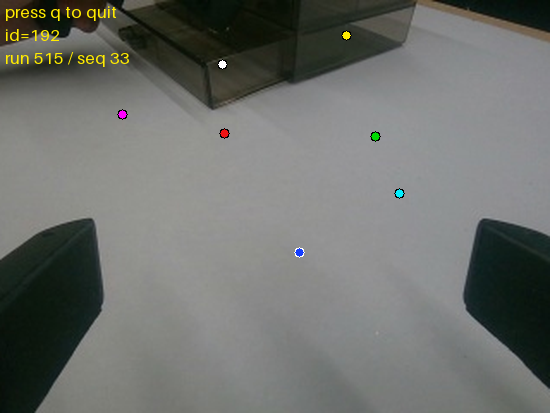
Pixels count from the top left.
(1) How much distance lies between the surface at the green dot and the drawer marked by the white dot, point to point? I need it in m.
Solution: 0.106 m
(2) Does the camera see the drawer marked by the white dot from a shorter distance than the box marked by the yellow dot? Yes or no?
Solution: yes
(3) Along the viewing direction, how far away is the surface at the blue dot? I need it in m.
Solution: 0.164 m
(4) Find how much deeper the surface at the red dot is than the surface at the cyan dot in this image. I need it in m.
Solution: 0.033 m
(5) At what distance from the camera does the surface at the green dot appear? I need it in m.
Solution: 0.235 m
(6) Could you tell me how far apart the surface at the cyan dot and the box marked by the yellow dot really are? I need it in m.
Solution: 0.156 m
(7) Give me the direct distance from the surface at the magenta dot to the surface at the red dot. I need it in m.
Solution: 0.072 m
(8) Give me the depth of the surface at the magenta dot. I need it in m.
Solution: 0.241 m
